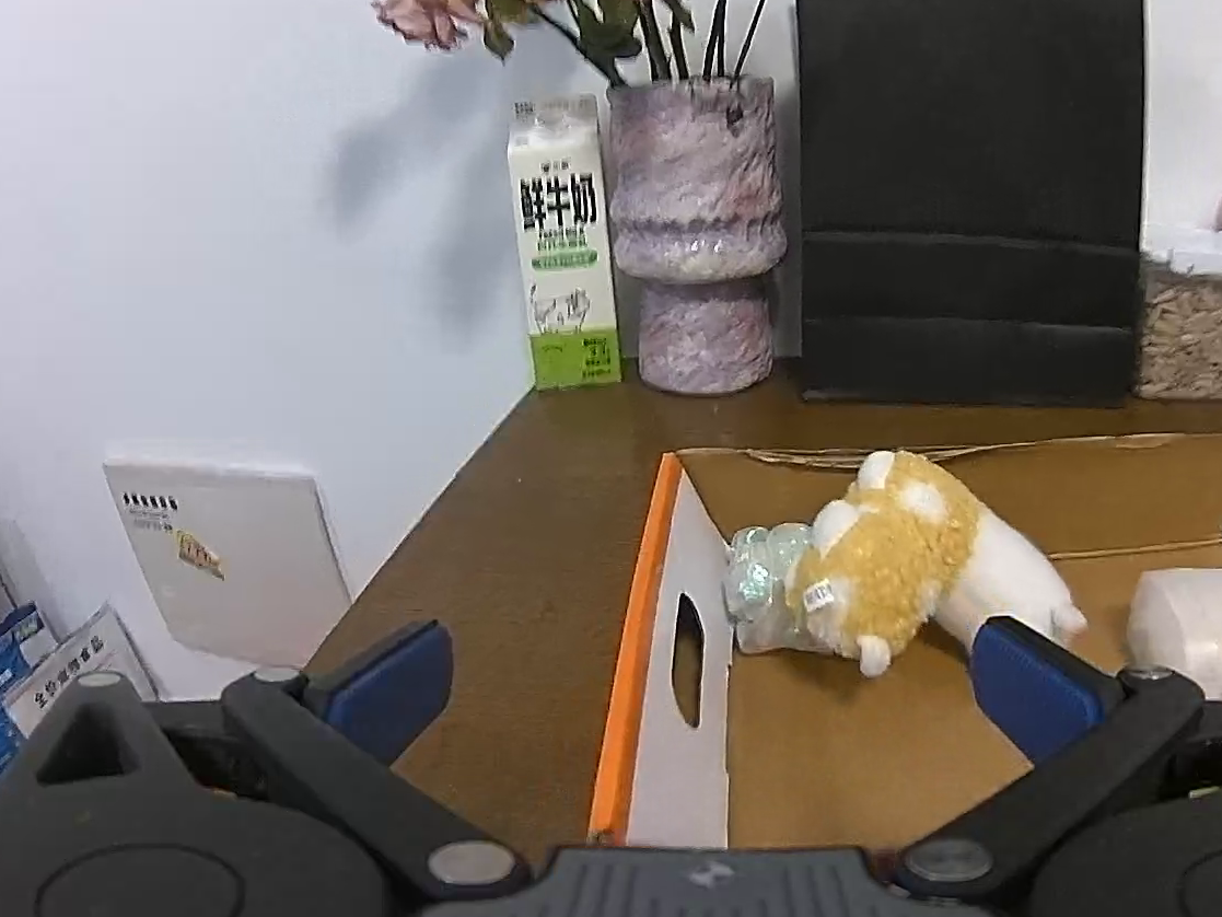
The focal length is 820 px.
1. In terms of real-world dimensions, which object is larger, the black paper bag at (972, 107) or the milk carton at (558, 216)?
The black paper bag.
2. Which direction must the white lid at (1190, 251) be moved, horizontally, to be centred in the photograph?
Left.
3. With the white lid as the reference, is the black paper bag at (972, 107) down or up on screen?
Up.
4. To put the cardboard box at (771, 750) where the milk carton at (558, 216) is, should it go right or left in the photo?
Left.
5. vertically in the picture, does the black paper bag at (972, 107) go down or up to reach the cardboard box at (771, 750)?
Down.
